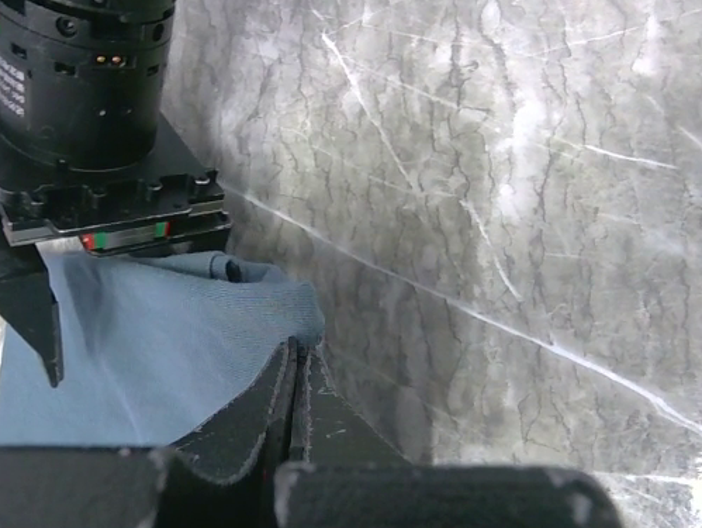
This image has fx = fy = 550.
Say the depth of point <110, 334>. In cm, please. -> 26.2 cm
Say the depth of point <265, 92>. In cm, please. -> 27.0 cm
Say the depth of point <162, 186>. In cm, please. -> 20.6 cm
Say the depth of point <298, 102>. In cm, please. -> 26.2 cm
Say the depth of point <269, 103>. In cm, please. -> 26.8 cm
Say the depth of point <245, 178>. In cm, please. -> 26.6 cm
